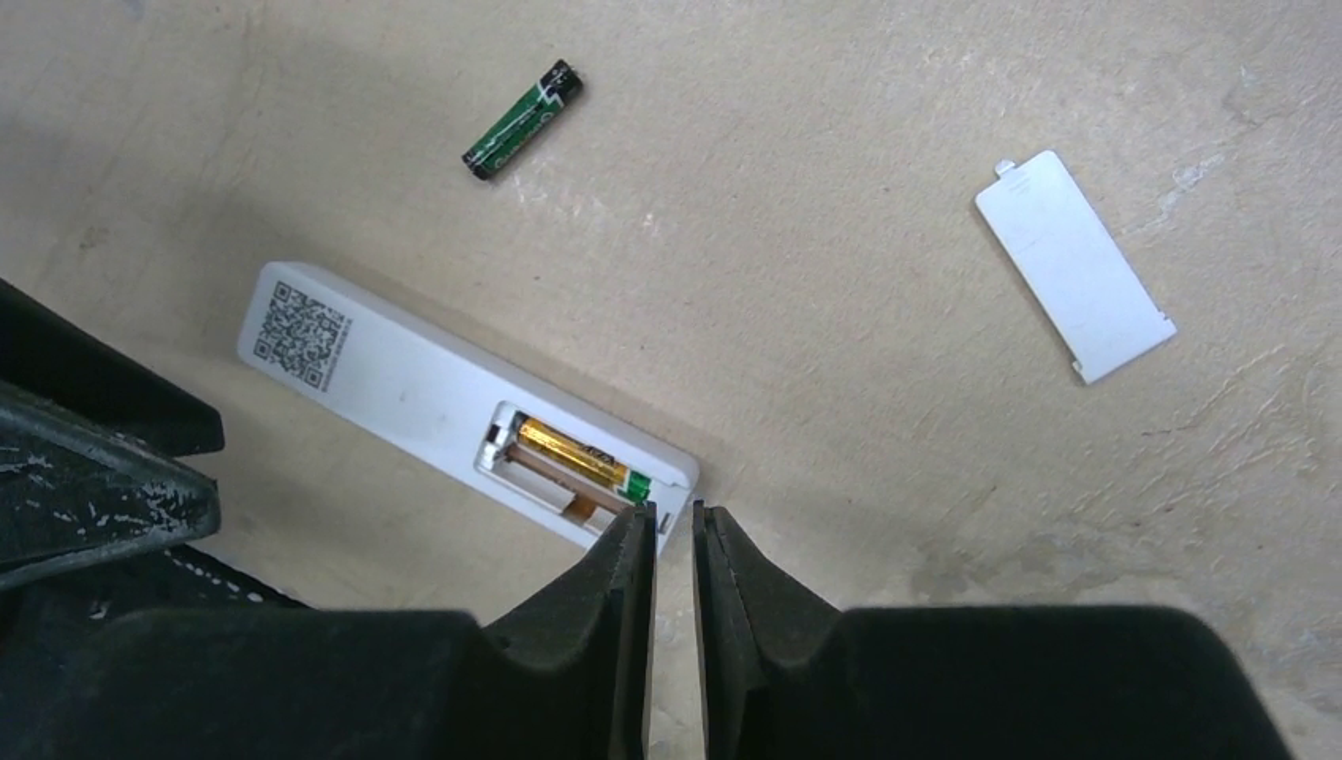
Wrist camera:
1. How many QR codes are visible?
There is one QR code.
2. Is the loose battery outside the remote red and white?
No, it's green and black.
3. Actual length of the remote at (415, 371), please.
5.8in
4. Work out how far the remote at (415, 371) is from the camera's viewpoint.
8.1in
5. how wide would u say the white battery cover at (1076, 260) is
1.0in
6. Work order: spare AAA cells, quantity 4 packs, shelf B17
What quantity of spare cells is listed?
4 packs
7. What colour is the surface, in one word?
Beige
